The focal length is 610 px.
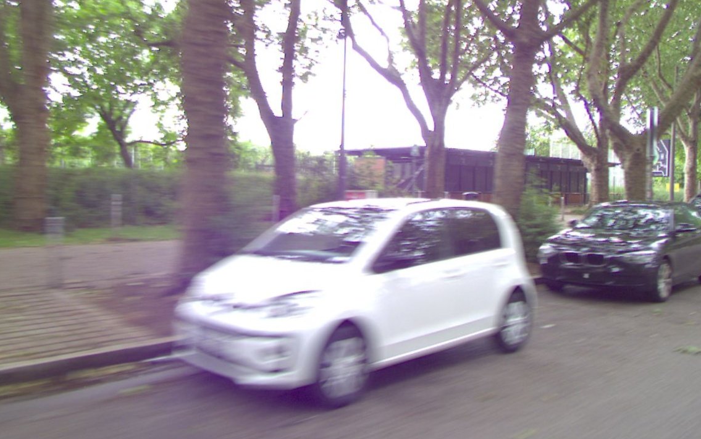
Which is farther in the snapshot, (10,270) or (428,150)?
(428,150)

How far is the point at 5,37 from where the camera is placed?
13127 mm

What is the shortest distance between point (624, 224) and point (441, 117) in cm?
1176

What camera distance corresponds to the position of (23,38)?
12121 millimetres

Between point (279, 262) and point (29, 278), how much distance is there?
5.11m

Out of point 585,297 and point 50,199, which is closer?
point 585,297

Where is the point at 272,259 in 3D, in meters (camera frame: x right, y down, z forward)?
(-0.65, 0.32, 4.98)

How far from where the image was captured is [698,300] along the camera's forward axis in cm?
929

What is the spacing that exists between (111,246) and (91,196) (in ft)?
16.5

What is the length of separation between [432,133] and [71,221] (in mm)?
13440

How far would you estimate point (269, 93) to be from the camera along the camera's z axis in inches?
792

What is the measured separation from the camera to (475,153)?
37.6 metres

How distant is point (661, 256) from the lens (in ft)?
30.1

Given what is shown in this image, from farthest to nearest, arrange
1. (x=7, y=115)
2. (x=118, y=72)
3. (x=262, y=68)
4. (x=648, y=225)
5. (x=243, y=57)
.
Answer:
(x=118, y=72) > (x=262, y=68) > (x=243, y=57) > (x=7, y=115) > (x=648, y=225)

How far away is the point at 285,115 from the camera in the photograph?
17395mm

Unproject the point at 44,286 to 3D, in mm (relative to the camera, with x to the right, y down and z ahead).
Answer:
(-4013, 851, 7741)

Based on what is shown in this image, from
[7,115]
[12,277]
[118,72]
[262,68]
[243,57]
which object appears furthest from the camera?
[118,72]

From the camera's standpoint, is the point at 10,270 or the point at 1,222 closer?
the point at 10,270

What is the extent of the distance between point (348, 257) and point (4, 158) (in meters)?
11.6

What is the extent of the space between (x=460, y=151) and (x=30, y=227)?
2604cm

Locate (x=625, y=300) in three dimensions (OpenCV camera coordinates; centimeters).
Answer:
(383, 108, 913)

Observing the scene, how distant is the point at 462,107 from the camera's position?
40.4 meters

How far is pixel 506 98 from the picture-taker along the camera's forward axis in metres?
12.8
